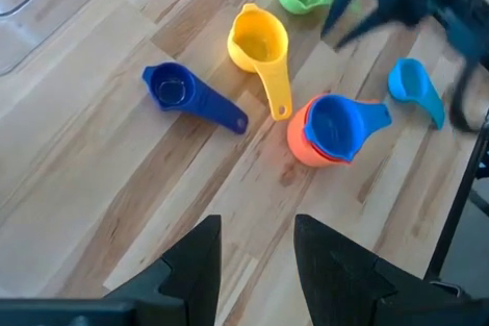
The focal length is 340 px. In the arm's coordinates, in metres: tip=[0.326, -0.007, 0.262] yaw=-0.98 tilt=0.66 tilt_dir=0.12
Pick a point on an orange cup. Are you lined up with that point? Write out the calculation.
Orange cup: at (308, 154)
Where the gripper would land if it went straight down: (157, 244)
Offset right in the image ≈ 0.167 m
Offset up in the image ≈ 0.105 m
Image right, in the arm's axes = (cos(yaw), sin(yaw)) = (cos(-0.98), sin(-0.98)) = (0.557, -0.830)
Image up, in the arm's axes = (-sin(yaw), cos(yaw)) = (0.830, 0.557)
Move = offset right * image right + offset up * image up = 0.167 * (0.557, -0.830) + 0.105 * (0.830, 0.557) = (0.180, -0.080) m
Goal = tip + move = (0.326, -0.007) + (0.180, -0.080) = (0.506, -0.087) m
Length of the move = sqrt(0.180^2 + (-0.080)^2) = 0.197 m
Lined up (within 0.02 m)? 0.197 >= 0.02, so no
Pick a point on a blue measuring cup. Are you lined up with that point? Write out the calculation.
Blue measuring cup: at (181, 93)
Where the gripper would land if it went straight down: (157, 244)
Offset right in the image ≈ 0.018 m
Offset up in the image ≈ 0.172 m
Image right, in the arm's axes = (cos(yaw), sin(yaw)) = (cos(-0.98), sin(-0.98)) = (0.557, -0.830)
Image up, in the arm's axes = (-sin(yaw), cos(yaw)) = (0.830, 0.557)
Move = offset right * image right + offset up * image up = 0.018 * (0.557, -0.830) + 0.172 * (0.830, 0.557) = (0.153, 0.081) m
Goal = tip + move = (0.326, -0.007) + (0.153, 0.081) = (0.479, 0.074) m
Length of the move = sqrt(0.153^2 + 0.081^2) = 0.173 m
Lined up (within 0.02 m)? 0.173 >= 0.02, so no
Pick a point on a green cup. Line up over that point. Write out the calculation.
Green cup: at (297, 3)
Where the gripper would land if it went straight down: (157, 244)
Offset right in the image ≈ 0.162 m
Offset up in the image ≈ 0.314 m
Image right, in the arm's axes = (cos(yaw), sin(yaw)) = (cos(-0.98), sin(-0.98)) = (0.557, -0.830)
Image up, in the arm's axes = (-sin(yaw), cos(yaw)) = (0.830, 0.557)
Move = offset right * image right + offset up * image up = 0.162 * (0.557, -0.830) + 0.314 * (0.830, 0.557) = (0.351, 0.040) m
Goal = tip + move = (0.326, -0.007) + (0.351, 0.040) = (0.677, 0.033) m
Length of the move = sqrt(0.351^2 + 0.040^2) = 0.353 m
Lined up before moving (within 0.02 m)? 0.353 >= 0.02, so no
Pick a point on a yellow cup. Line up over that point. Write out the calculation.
Yellow cup: at (257, 44)
Where the gripper would land if it went straight down: (157, 244)
Offset right in the image ≈ 0.112 m
Offset up in the image ≈ 0.253 m
Image right, in the arm's axes = (cos(yaw), sin(yaw)) = (cos(-0.98), sin(-0.98)) = (0.557, -0.830)
Image up, in the arm's axes = (-sin(yaw), cos(yaw)) = (0.830, 0.557)
Move = offset right * image right + offset up * image up = 0.112 * (0.557, -0.830) + 0.253 * (0.830, 0.557) = (0.272, 0.048) m
Goal = tip + move = (0.326, -0.007) + (0.272, 0.048) = (0.598, 0.041) m
Length of the move = sqrt(0.272^2 + 0.048^2) = 0.276 m
Lined up before moving (within 0.02 m)? 0.276 >= 0.02, so no
